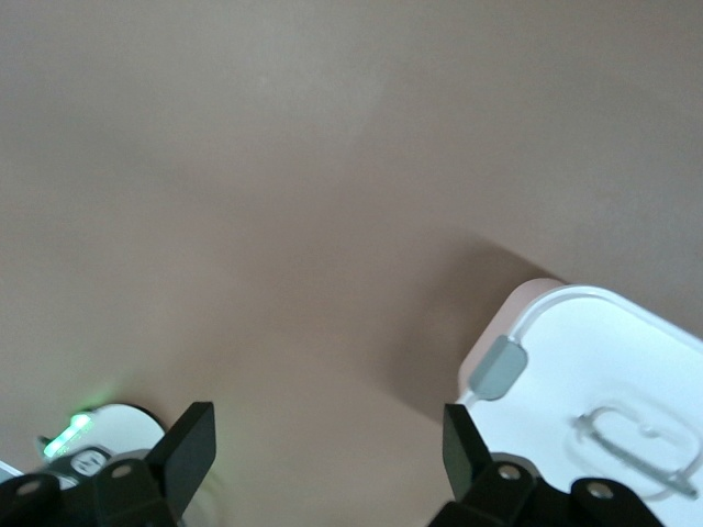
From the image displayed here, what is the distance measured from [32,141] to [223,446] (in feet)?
1.705

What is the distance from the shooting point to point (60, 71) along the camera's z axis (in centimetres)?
55.8

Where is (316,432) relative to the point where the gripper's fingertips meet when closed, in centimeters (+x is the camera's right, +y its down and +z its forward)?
(-4.6, 18.1, 46.7)

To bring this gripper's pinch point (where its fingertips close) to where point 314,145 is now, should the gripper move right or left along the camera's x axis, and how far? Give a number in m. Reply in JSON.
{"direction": "left", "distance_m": 0.041}

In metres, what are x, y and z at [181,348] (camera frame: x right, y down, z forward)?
(-0.257, 0.119, 0.629)

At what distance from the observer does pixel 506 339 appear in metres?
0.405

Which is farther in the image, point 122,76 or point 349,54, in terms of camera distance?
point 122,76

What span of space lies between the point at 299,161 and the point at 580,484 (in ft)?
1.637

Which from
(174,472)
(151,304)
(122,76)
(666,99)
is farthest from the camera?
(151,304)

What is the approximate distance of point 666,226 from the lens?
50.7 centimetres

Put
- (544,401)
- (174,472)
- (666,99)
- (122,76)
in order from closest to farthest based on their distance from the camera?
(174,472) < (544,401) < (666,99) < (122,76)

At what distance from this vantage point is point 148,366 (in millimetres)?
643

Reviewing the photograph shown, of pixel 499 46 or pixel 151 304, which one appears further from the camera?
pixel 151 304

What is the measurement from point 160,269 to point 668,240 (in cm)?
66.3

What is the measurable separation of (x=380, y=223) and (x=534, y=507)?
1.526 ft

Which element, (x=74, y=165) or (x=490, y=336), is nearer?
(x=490, y=336)

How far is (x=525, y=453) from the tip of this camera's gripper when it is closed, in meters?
0.348

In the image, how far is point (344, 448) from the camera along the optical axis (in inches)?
24.87

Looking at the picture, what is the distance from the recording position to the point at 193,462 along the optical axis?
13.5 cm

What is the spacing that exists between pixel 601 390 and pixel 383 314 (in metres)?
0.267

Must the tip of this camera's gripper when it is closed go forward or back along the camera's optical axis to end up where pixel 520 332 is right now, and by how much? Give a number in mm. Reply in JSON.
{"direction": "forward", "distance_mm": 239}

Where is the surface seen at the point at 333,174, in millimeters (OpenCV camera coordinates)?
(-28, -120, 543)

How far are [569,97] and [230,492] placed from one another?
740 mm

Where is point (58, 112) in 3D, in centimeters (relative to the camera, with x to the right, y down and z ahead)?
(-40.1, -21.1, 57.1)

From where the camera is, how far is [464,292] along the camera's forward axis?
556 millimetres

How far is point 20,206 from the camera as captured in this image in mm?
610

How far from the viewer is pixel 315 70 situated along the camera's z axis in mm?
518
